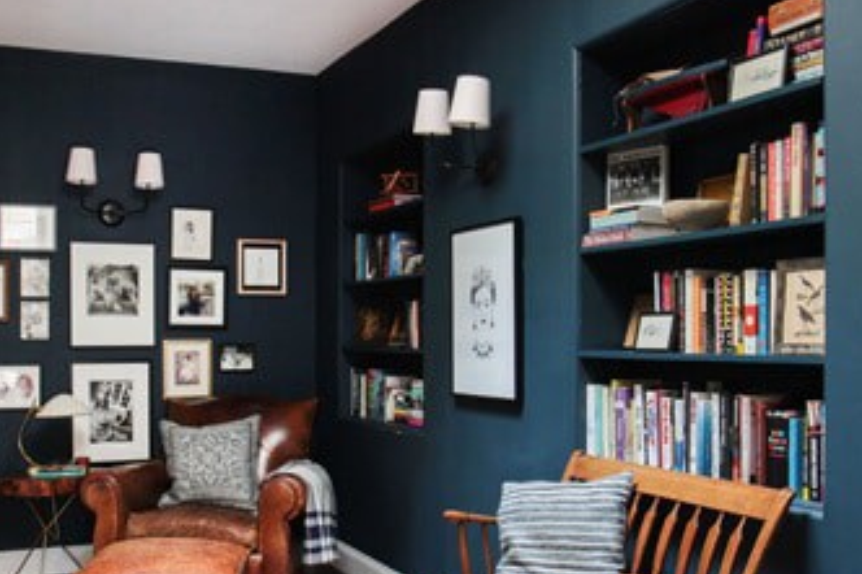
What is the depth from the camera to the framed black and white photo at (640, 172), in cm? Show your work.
Opposite edges: (604, 176), (669, 176)
Physical size parallel to the image plane ≈ 20.1 cm
Size in pixels = 669 − 604 = 65 px
Focal length ≈ 1000 px
Depth = focal length × physical size / size in pixels = 1000 × 20.1 / 65 = 309.2 cm
